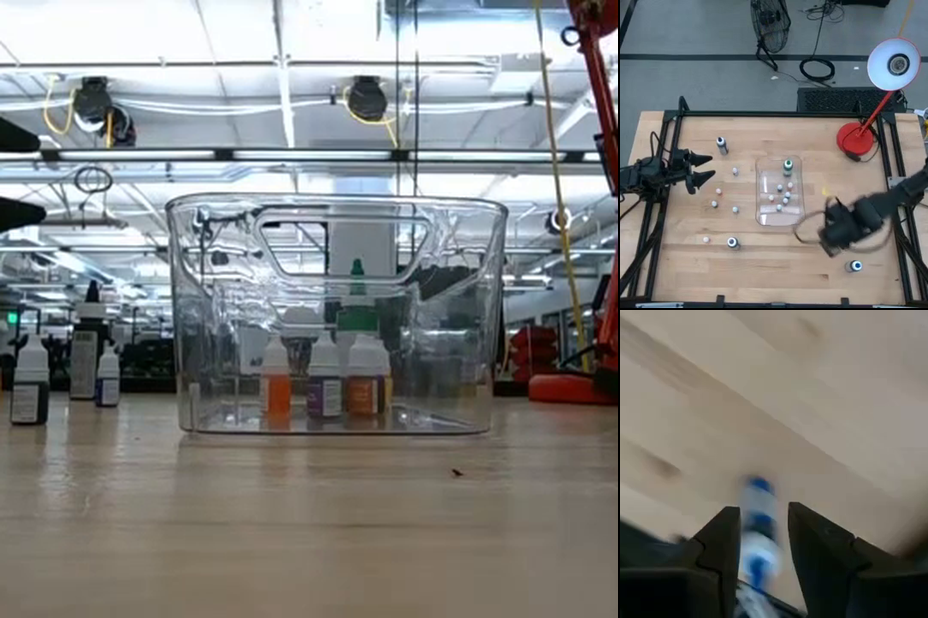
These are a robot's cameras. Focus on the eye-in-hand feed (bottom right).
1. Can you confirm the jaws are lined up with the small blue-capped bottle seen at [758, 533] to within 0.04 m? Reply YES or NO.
NO
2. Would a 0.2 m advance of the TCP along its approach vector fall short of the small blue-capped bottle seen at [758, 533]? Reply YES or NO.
NO
